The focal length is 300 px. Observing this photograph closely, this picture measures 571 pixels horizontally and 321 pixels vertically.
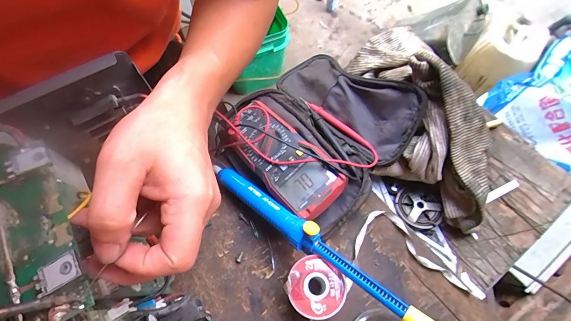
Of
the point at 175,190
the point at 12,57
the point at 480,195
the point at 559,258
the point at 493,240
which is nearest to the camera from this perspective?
the point at 175,190

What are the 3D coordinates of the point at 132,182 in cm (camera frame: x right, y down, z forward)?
(-9.0, 1.3, 17.7)

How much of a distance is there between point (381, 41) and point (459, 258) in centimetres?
32.6

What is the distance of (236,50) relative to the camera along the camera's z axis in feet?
0.93

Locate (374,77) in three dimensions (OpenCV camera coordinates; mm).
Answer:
(130, -121, 441)

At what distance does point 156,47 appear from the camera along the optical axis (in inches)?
13.26

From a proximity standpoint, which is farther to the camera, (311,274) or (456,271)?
(456,271)

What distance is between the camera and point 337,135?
43.9cm

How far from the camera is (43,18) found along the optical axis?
24.7 centimetres

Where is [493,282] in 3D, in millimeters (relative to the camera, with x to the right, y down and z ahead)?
(271, 159, 391)

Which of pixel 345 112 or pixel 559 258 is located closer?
pixel 345 112

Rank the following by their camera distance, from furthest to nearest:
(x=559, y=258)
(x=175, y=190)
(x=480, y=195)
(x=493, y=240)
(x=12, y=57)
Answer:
(x=559, y=258)
(x=493, y=240)
(x=480, y=195)
(x=12, y=57)
(x=175, y=190)

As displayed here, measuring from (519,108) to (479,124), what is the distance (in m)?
0.77

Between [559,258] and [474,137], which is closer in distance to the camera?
[474,137]

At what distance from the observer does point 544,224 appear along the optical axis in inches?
16.06

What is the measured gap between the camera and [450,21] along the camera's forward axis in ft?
4.11

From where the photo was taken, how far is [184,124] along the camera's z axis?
0.664ft

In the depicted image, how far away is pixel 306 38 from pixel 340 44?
0.19 metres

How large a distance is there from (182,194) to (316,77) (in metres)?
0.38

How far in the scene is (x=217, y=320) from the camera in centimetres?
36.8

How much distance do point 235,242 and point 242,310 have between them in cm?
8.3

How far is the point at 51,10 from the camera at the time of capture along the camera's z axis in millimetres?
240

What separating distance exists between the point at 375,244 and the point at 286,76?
0.30 metres
